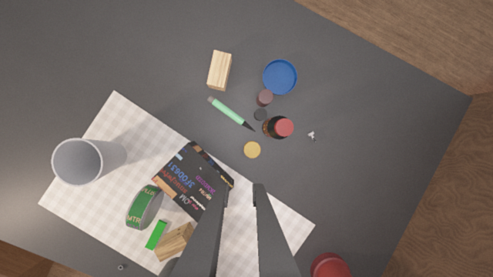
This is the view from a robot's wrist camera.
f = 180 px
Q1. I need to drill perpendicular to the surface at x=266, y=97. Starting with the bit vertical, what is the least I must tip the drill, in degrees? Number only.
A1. 0

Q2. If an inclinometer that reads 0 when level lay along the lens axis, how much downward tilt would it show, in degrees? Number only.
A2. 86

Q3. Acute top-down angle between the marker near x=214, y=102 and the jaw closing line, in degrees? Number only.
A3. 38

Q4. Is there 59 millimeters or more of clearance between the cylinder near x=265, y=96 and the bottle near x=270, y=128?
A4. No

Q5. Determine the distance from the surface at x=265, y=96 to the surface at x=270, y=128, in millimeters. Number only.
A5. 74

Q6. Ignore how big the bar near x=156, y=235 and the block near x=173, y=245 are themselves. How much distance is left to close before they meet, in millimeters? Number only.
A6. 7

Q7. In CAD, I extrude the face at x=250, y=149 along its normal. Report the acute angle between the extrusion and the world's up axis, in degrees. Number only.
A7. 0

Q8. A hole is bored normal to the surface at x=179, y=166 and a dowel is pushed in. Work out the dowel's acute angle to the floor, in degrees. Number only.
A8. 90

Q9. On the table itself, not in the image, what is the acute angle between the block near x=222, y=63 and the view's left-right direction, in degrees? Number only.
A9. 77

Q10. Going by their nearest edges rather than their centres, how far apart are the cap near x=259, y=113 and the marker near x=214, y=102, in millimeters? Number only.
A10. 19

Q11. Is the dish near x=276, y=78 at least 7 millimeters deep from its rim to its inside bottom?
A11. Yes

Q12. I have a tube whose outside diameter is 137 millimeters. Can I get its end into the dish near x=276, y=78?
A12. No

